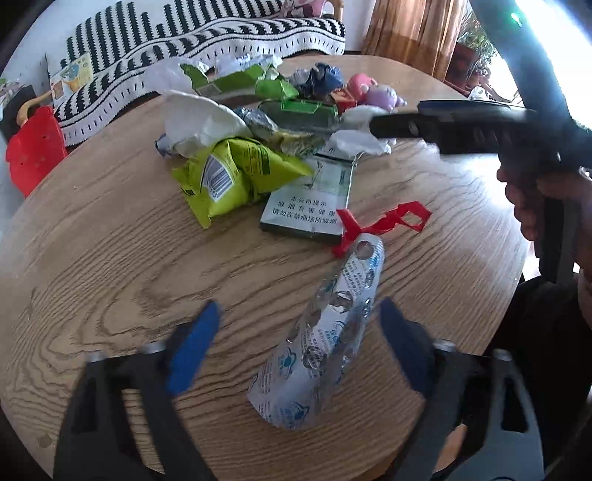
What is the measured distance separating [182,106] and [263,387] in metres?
0.207

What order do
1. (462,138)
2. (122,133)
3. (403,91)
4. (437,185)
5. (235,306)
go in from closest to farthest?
(462,138) < (235,306) < (437,185) < (122,133) < (403,91)

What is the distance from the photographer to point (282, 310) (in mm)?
134

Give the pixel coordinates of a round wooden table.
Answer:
(111,229)

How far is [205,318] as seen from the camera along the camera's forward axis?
9.5cm

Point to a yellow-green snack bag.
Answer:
(233, 174)

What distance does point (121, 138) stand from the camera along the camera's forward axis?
0.781 ft

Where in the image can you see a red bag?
[33, 148]

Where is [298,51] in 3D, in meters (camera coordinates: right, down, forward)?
(0.008, -0.894, 0.794)

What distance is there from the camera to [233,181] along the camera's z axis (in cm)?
13.4

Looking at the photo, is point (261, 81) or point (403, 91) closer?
point (261, 81)

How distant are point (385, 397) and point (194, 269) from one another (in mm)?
149

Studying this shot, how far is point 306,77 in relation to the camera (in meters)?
0.202

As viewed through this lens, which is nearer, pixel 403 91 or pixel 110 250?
pixel 110 250

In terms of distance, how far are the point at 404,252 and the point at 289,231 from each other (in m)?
0.086

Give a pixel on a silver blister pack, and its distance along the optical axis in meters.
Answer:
(326, 344), 0.097 meters

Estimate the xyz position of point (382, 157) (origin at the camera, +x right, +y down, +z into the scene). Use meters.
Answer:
(0.086, -0.085, 0.208)

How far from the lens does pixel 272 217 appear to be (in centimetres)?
15.3

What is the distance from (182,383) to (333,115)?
0.744 ft

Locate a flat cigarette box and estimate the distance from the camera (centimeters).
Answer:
[311, 207], 15.7 centimeters

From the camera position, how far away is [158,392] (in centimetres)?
4.8

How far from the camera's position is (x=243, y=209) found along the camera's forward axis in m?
0.170
